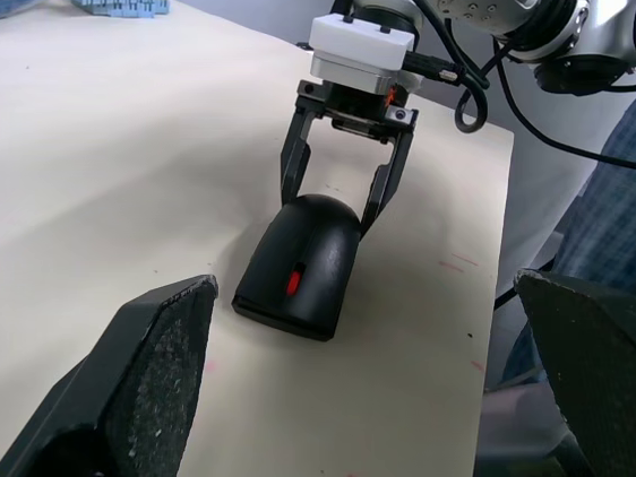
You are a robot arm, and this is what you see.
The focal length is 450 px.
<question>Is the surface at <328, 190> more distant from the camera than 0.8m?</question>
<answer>Nope</answer>
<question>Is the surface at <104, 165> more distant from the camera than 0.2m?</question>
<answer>Yep</answer>
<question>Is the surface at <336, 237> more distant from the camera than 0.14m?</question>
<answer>Yep</answer>
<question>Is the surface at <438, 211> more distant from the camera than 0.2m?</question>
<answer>Yep</answer>
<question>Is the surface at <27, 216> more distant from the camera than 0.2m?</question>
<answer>Yep</answer>
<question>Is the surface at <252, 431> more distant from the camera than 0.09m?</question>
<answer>Yep</answer>
